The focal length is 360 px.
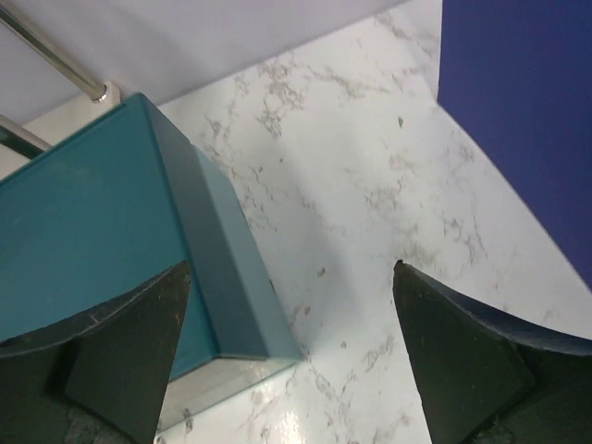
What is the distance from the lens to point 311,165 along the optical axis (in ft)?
1.370

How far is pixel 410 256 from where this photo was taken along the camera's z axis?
13.54 inches

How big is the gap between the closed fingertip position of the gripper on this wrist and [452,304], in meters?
0.068

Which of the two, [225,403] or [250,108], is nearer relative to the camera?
[225,403]

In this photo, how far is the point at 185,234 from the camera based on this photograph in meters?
0.238

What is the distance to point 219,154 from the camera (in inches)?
18.46

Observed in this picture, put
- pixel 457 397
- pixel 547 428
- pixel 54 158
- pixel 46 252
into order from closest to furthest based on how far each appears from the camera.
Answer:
pixel 547 428
pixel 457 397
pixel 46 252
pixel 54 158

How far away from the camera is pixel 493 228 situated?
329mm

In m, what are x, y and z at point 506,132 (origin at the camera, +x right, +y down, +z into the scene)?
(0.179, -0.076, 0.302)

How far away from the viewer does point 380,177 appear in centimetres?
38.4

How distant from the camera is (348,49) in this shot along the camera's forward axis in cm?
46.5

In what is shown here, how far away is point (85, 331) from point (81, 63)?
1.646 ft

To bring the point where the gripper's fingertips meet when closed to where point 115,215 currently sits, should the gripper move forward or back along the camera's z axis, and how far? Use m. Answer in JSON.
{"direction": "forward", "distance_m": 0.115}

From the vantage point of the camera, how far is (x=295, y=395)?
1.084 ft

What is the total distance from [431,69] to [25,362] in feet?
1.490

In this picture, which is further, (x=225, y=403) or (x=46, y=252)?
(x=225, y=403)

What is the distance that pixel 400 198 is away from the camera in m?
0.368

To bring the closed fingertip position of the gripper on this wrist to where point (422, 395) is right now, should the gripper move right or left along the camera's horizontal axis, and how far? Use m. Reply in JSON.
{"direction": "right", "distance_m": 0.044}

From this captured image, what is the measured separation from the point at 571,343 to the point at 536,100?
0.780 feet

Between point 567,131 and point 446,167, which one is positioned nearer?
point 567,131

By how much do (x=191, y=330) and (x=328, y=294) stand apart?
0.177 metres

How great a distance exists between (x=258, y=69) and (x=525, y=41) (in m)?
0.352

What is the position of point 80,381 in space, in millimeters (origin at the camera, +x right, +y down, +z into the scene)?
(-45, 33, 75)

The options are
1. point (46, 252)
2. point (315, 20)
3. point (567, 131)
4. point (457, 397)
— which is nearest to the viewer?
point (457, 397)

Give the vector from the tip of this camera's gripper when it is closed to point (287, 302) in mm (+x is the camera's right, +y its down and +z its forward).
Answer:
(-5, 60, 217)

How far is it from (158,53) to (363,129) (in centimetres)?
29.0

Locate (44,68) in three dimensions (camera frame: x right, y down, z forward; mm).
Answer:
(-326, -201, 467)
